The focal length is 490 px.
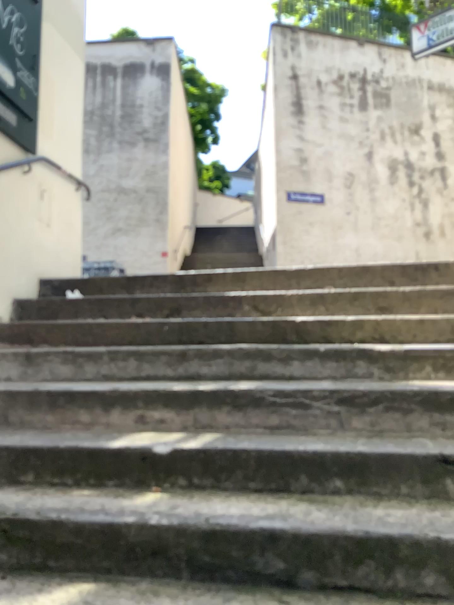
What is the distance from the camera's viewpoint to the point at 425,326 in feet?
8.11

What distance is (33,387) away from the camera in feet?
7.29

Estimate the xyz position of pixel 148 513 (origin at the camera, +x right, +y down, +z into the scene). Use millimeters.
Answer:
(-236, 635, 1479)

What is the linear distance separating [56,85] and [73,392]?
2.80 meters

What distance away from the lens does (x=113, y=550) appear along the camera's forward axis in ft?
4.71

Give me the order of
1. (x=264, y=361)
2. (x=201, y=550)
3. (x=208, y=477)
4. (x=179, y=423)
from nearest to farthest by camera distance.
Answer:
(x=201, y=550) → (x=208, y=477) → (x=179, y=423) → (x=264, y=361)

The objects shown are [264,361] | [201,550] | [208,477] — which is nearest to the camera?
[201,550]

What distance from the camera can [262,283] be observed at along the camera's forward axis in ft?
9.92

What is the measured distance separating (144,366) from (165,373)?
15 cm

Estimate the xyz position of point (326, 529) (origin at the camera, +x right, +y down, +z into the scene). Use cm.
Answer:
(27, 63, 136)

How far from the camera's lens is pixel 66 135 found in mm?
3957

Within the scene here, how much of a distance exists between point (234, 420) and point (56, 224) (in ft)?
8.24

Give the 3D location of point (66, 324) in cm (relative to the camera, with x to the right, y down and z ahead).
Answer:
(-97, 14, 297)

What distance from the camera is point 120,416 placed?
2.05m

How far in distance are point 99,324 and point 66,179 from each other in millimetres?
1602

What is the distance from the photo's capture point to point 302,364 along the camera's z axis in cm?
227

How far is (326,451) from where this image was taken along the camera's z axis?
5.53 ft

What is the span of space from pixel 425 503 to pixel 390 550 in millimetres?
244

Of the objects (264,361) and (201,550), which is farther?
(264,361)

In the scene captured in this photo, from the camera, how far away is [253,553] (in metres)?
1.37

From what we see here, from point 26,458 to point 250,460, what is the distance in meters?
0.85

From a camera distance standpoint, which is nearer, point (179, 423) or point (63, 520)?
point (63, 520)

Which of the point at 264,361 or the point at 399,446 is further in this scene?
the point at 264,361
